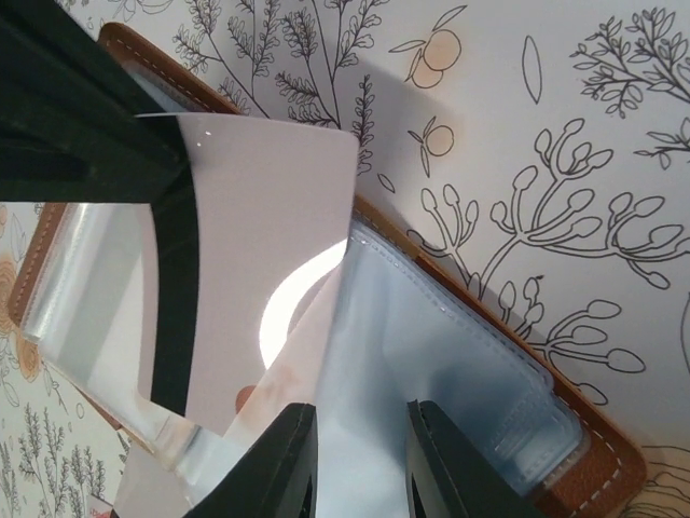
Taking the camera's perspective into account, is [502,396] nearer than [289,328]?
Yes

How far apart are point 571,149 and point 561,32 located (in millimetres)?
23

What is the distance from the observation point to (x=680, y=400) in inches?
2.96

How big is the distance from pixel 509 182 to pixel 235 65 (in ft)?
0.313

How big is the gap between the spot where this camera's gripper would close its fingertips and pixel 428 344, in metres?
0.021

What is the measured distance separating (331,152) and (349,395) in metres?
0.054

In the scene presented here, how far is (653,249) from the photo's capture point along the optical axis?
7.8 centimetres

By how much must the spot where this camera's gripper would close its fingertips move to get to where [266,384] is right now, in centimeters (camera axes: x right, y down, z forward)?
(-2.5, -0.3, 2.3)

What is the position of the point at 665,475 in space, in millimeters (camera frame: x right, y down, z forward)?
(55, 37, 76)

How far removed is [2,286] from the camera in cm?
24.7

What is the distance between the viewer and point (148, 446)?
142 millimetres

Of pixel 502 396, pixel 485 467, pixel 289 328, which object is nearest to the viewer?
pixel 485 467

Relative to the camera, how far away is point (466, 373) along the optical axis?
0.092 m

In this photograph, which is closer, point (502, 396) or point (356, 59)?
point (502, 396)

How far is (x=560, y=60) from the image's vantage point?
0.291ft

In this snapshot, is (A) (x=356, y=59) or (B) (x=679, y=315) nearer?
(B) (x=679, y=315)

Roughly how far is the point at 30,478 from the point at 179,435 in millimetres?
143

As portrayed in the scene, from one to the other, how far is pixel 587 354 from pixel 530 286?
0.052 ft

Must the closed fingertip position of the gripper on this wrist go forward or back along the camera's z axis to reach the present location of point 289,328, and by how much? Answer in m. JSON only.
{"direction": "forward", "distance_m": 0.018}

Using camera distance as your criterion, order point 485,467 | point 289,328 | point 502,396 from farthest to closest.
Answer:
point 289,328, point 502,396, point 485,467

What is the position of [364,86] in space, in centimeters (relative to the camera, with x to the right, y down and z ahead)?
(0.5, -4.3, 11.5)

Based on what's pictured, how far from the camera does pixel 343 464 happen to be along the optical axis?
0.356ft

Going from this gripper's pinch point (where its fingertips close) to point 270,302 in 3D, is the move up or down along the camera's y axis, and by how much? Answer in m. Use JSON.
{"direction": "up", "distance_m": 0.024}

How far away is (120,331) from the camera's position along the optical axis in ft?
0.437

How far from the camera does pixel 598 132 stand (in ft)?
0.276

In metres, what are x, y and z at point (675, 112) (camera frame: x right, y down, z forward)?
(0.057, -0.025, 0.077)
